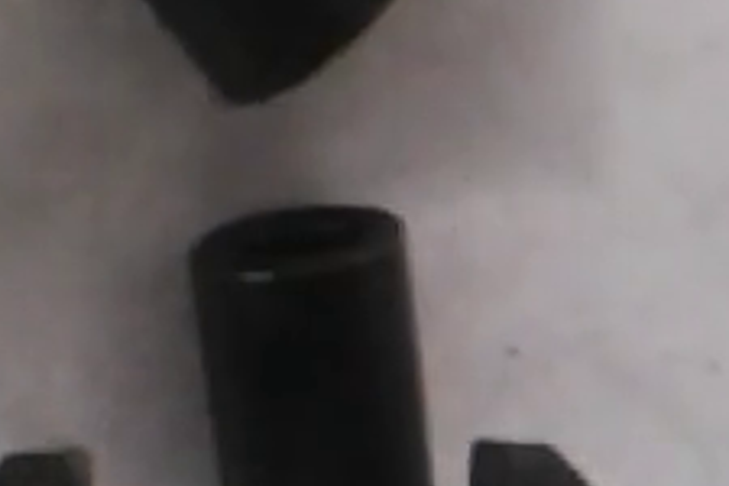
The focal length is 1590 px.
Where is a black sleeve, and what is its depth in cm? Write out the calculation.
Pixel: (319, 439)
Edge pixels: (215, 449), (427, 423)
Apparent span = √((427 - 215)² + (449 - 423)²) = 214 px
Actual span ≈ 1.7 cm
Distance = focal length × actual span / apparent span = 1590 × 1.7 / 214 = 12.6 cm
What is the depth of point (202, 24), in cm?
12.2
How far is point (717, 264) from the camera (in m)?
0.160
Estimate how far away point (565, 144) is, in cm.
15.3
